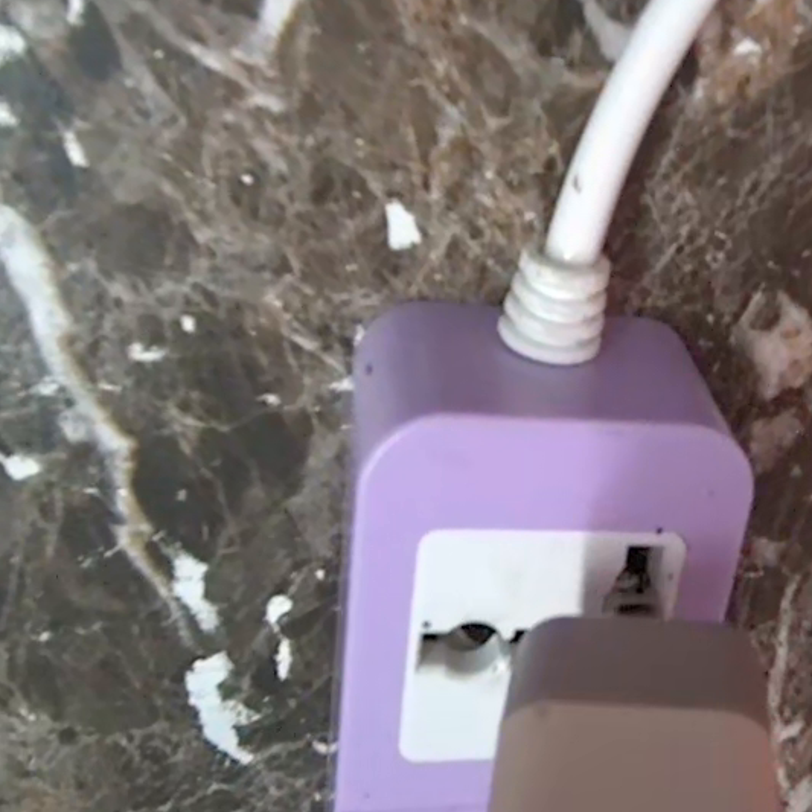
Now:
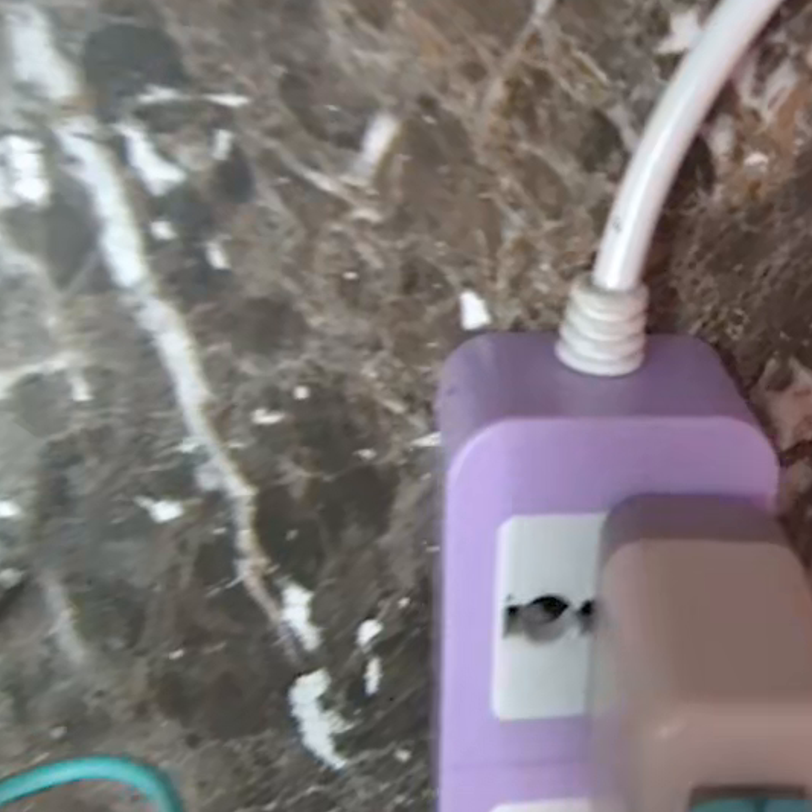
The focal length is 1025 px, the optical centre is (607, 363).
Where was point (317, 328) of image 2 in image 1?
[206, 244]
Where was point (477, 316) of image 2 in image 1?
[406, 233]
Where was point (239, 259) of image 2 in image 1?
[103, 155]
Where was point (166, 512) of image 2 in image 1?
[23, 468]
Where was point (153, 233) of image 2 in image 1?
out of view
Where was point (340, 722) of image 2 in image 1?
[245, 712]
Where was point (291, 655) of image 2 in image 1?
[185, 637]
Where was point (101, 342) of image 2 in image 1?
out of view
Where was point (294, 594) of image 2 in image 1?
[186, 566]
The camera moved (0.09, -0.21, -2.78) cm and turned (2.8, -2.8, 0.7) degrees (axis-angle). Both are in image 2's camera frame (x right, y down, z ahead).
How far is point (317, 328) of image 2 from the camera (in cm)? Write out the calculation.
In image 1: (206, 244)
Lens distortion: small
With the camera's turn undone = (206, 244) rotated by (-2.8, 2.8, -0.7) degrees = (263, 301)
Shift in x = 263 - 317 = -54 px
Pixels from centre = 263 - 607 = -344 px
Depth = (focal length · move right - pixels from centre · move ahead) / shift = (1025 · 0.09 - (-344) · (-2.78)) / (-54) = (92.25 - 956.32) / (-54) = -864.07 / (-54) = 16.0 cm
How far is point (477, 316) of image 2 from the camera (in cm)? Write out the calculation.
In image 1: (406, 233)
Lens distortion: small, but non-square pixels can throw off triangulation
Depth ≈ 16.7 cm
